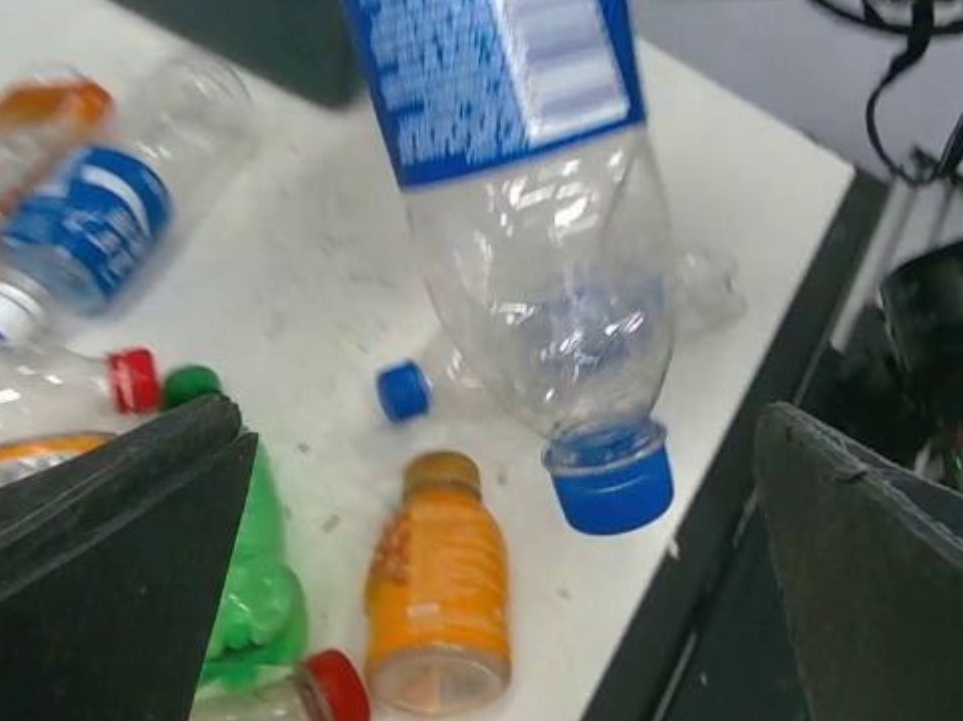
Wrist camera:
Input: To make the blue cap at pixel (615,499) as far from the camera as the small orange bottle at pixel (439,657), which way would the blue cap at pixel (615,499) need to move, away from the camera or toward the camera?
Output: away from the camera
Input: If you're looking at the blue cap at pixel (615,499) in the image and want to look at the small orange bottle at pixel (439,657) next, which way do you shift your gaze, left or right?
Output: left
